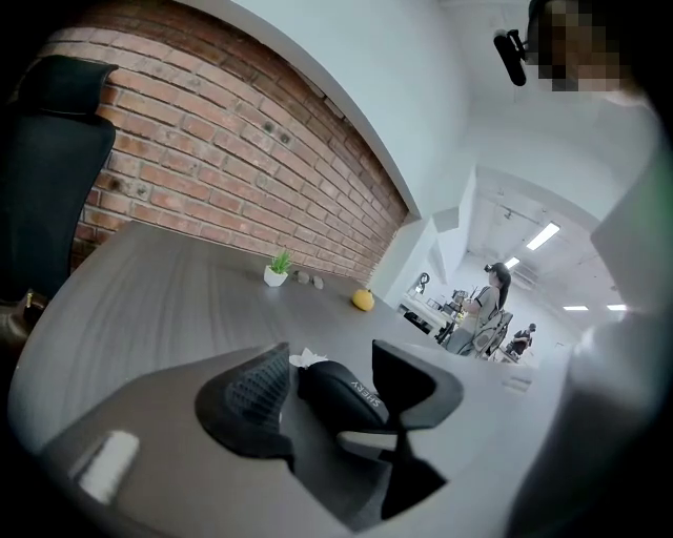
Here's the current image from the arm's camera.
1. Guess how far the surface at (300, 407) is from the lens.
About 17.3 cm from the camera.
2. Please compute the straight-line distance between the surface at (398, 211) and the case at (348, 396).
Around 119.0 cm, point to point.
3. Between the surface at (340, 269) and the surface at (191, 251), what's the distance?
It's about 77.5 cm.
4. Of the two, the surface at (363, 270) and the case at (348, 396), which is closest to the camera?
The closer one is the case at (348, 396).
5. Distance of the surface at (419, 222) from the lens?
The camera is 113.2 cm from the surface at (419, 222).
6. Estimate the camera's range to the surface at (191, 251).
Close to 35.1 cm.
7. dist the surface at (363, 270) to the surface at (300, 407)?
Around 105.2 cm, point to point.
